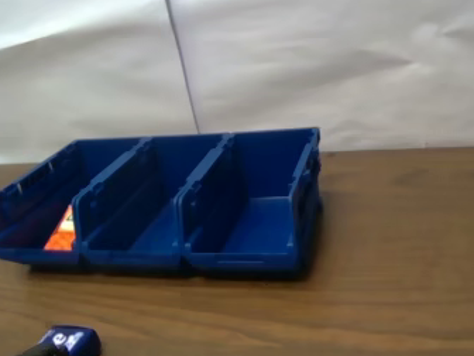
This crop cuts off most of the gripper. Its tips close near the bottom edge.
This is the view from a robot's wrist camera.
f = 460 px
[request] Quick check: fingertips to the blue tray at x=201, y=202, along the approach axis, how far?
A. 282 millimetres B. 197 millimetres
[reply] A
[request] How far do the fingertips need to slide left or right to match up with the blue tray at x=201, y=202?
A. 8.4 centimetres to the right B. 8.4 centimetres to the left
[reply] B
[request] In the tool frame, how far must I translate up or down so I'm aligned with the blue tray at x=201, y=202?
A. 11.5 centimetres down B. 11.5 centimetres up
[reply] A
